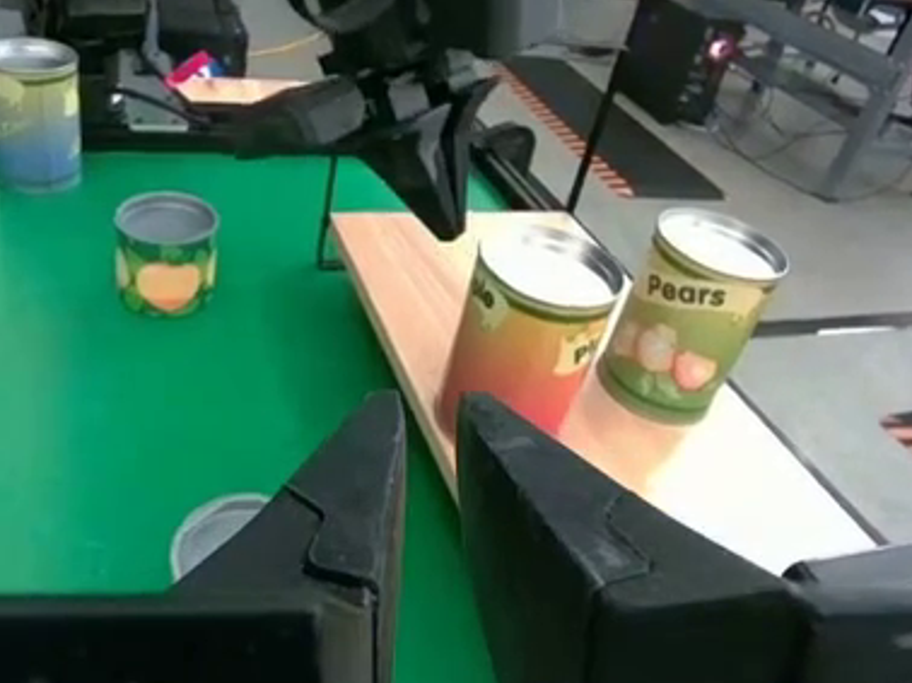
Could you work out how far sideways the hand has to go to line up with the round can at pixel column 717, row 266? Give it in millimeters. 156 mm to the right.
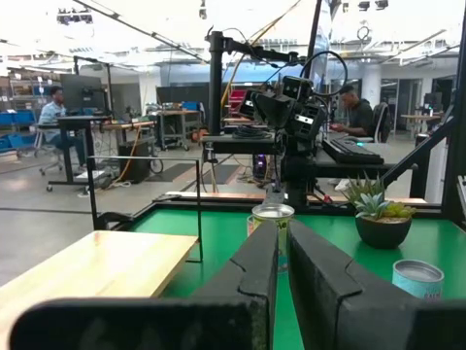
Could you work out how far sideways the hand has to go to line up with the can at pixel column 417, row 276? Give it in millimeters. 223 mm to the right.
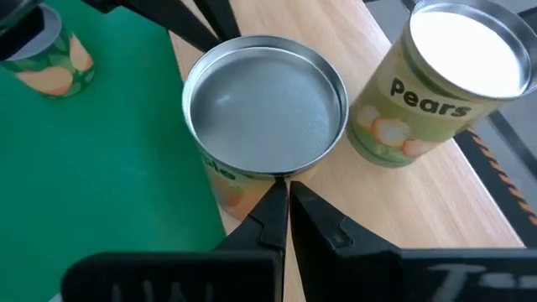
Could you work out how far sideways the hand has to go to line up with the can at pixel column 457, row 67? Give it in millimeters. 79 mm to the right.
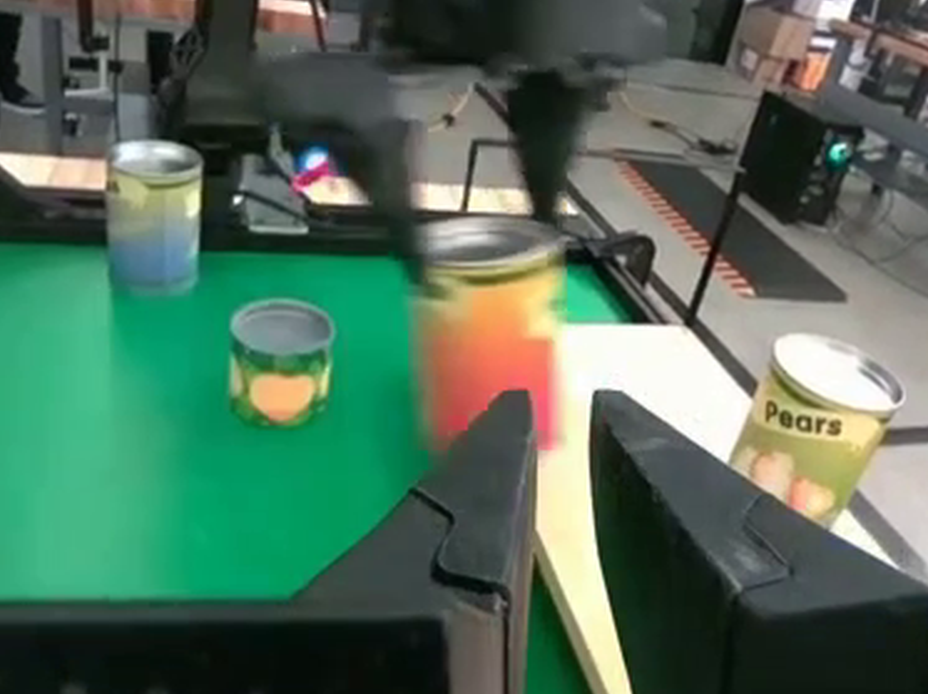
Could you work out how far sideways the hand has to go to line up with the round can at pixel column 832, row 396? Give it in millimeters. 148 mm to the right.
